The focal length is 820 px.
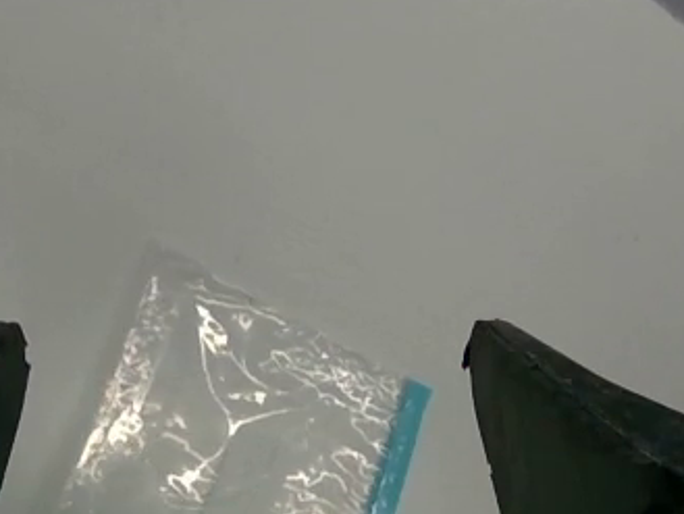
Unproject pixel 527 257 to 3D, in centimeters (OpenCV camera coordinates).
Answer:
(11.9, 0.0, 54.0)

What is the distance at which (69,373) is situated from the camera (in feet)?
1.224

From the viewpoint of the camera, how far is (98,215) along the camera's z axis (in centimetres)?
39.2

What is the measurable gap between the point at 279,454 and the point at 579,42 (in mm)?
375

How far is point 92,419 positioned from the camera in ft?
1.233

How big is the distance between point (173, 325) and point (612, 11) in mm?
427

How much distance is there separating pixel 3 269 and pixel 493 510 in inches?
12.33

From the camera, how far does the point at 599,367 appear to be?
1.839ft

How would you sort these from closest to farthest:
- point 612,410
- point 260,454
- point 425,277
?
point 612,410 → point 260,454 → point 425,277

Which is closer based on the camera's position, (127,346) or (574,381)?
(574,381)

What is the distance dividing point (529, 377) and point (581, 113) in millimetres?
506

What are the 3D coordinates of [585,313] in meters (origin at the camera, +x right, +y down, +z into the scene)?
(0.163, 0.038, 0.561)

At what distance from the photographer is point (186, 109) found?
16.79 inches

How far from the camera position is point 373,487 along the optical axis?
451 millimetres

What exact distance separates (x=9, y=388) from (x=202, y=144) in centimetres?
30.2

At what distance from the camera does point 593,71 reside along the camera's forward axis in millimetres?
606

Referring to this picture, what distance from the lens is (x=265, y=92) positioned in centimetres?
45.4

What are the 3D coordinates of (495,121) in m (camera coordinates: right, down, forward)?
(0.101, -0.089, 0.545)

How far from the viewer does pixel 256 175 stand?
1.456 ft

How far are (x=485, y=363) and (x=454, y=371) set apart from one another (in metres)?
0.354

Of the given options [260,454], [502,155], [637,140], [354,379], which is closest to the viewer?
[260,454]

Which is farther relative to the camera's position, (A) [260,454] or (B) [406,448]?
(B) [406,448]

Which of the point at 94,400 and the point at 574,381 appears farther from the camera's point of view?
the point at 94,400
